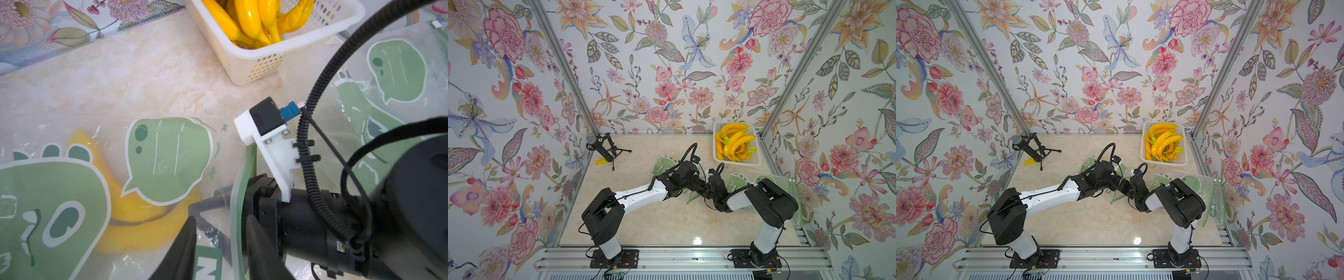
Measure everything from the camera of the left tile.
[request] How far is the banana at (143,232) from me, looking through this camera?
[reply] 206 millimetres.
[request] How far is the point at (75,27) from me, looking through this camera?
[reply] 338 millimetres.
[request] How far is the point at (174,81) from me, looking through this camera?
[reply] 315 millimetres.
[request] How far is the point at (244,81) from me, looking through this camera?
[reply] 298 millimetres.
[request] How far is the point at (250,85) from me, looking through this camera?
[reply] 318 millimetres.
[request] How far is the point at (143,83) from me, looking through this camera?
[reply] 308 millimetres.
